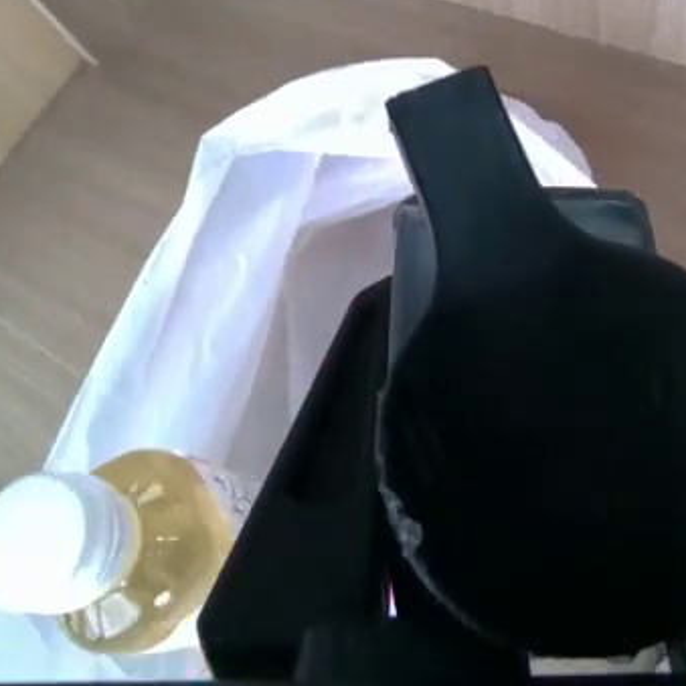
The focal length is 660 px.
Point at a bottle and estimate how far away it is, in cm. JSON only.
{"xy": [102, 543], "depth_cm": 19.4}
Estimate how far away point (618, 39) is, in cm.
39.6
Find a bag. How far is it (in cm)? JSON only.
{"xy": [272, 247], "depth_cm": 32.7}
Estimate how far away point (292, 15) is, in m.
0.527
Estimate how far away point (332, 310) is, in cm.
37.1
